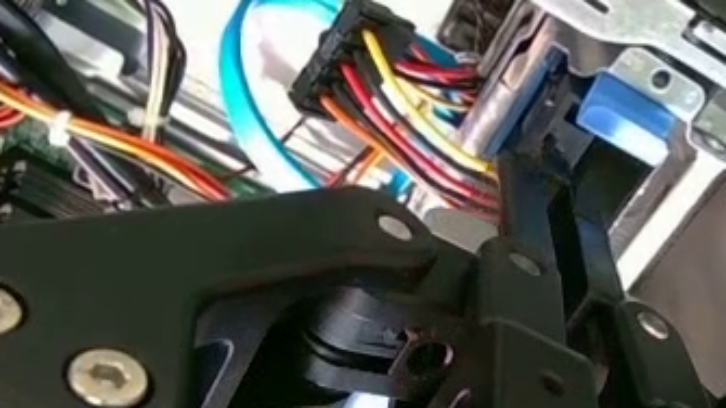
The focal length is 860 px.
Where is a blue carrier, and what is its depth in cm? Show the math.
Pixel: (616, 116)
Edge pixels: (585, 95), (668, 141)
Size in the image = sqrt((668 - 585)^2 + (141 - 95)^2) = 95 px
True size: about 1.7 cm
Depth = focal length * true size / size in the image = 860 * 1.7 / 95 = 15.4 cm
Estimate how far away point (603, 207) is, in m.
0.169
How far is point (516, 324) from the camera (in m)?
0.103
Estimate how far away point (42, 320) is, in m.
0.074
